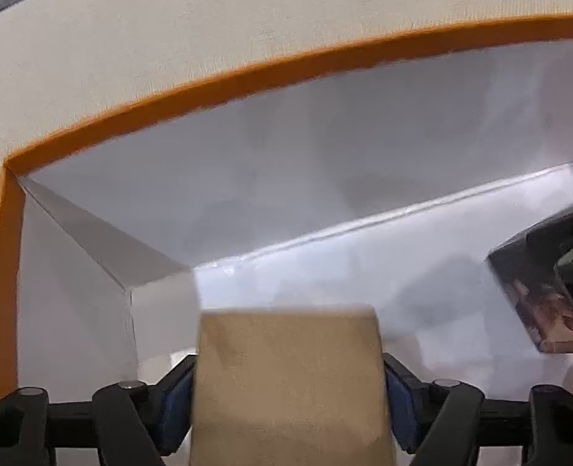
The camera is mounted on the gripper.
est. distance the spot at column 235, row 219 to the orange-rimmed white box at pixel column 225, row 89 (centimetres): 7.4
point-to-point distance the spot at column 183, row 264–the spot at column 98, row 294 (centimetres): 5.1
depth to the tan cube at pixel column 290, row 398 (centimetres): 11.3
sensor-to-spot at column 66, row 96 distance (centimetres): 25.1
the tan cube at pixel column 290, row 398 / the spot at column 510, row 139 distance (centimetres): 17.0
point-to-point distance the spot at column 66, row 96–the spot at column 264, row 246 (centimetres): 15.4
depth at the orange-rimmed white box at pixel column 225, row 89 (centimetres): 15.2
